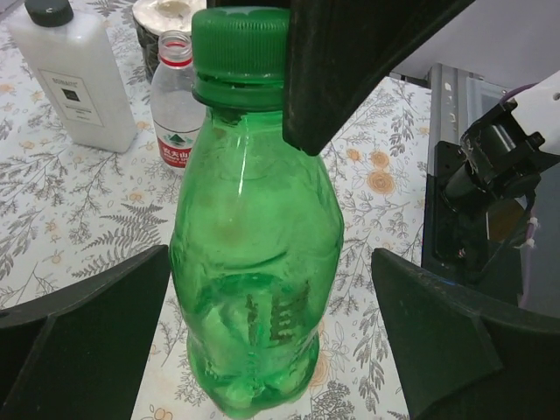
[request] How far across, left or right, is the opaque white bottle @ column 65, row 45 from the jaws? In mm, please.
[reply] 191 millimeters left
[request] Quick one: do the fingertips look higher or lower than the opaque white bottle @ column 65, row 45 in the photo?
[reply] lower
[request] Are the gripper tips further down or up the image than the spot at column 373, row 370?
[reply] up
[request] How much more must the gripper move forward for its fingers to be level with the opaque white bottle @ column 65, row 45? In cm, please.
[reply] 23.4 centimeters
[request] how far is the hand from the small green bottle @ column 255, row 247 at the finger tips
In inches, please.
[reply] 2.2 inches
